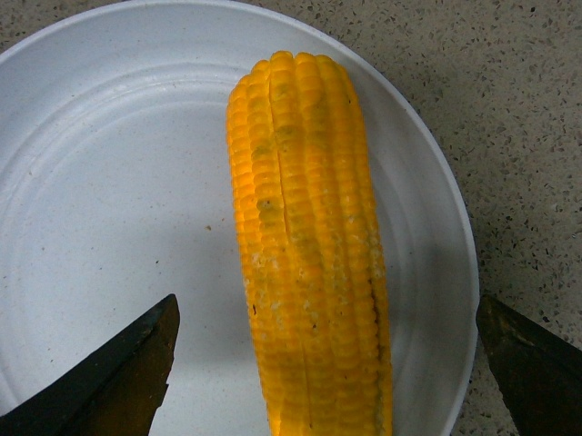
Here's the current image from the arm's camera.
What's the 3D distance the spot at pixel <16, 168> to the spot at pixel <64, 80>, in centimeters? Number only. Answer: 4.1
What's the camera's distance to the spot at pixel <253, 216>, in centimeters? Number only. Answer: 10.7
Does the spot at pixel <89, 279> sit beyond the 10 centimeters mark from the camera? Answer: Yes
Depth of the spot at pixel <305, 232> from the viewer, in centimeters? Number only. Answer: 10.2
